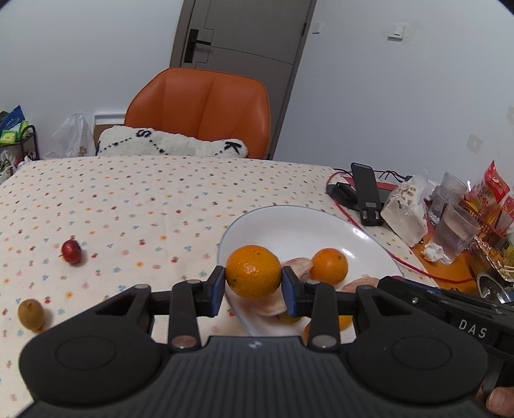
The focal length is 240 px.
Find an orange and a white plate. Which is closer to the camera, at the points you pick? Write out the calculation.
Orange: at (252, 270), depth ~ 14.2 cm
White plate: at (289, 231), depth ~ 28.3 cm
Comparison: 14.2 < 28.3
Closer to the camera: orange
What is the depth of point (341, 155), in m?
1.185
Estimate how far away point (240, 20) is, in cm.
116.8
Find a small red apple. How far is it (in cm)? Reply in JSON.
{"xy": [70, 250], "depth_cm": 17.9}
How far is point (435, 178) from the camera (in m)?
0.704
